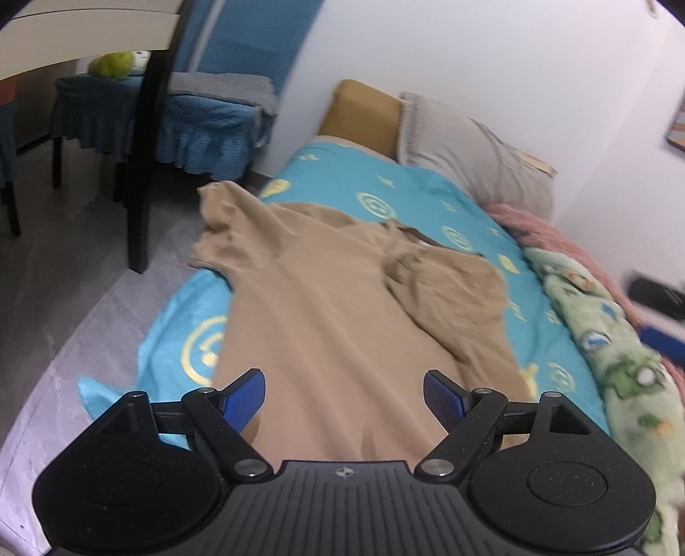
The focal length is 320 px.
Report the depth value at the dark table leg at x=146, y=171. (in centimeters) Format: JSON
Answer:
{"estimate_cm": 55.0}
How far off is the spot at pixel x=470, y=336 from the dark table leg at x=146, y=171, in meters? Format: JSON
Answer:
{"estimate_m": 0.686}
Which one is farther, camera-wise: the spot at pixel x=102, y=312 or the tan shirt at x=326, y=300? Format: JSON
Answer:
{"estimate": "spot at pixel x=102, y=312"}
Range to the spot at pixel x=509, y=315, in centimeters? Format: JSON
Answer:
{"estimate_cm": 51.9}
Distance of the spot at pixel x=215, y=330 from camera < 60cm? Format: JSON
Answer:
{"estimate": true}
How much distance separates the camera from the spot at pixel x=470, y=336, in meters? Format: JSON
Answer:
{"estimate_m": 0.359}
